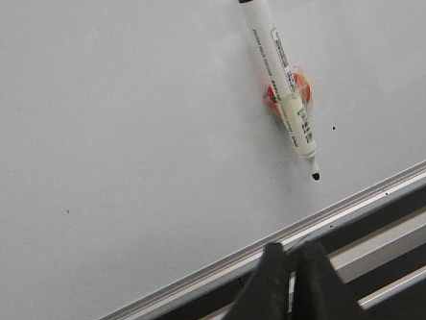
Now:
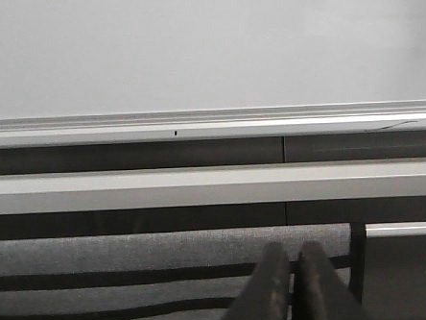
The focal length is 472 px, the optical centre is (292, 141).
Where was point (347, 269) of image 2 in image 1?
out of view
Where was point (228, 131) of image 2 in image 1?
[164, 307]
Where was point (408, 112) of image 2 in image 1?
[301, 231]
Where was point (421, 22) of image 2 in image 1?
[278, 169]
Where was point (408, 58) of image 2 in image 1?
[281, 195]
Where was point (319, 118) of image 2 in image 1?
[234, 264]
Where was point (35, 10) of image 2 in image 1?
out of view
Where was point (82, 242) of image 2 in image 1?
out of view
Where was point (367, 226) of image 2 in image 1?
out of view
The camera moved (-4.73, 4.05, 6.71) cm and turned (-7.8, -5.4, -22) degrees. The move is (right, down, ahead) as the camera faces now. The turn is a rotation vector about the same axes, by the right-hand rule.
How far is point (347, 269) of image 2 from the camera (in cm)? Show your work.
Same point in image 1: out of view, so can't triangulate
Depth by eye ≈ 36.9 cm
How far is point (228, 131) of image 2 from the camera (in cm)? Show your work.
Same point in image 1: (164, 307)
Lens distortion: small
With the camera's turn undone = (164, 307) rotated by (7.8, 5.4, 22) degrees = (175, 188)
Shift in y = 188 − 131 = 57 px
Pixels from centre = 188 − 141 = 47 px
Depth = (focal length × move down − pixels from centre × move ahead) ÷ shift = (472 × 4.05 − 47 × 6.71) ÷ 57 = (1911.6 − 315.37) ÷ 57 = 1596.23 ÷ 57 = 28.0 cm
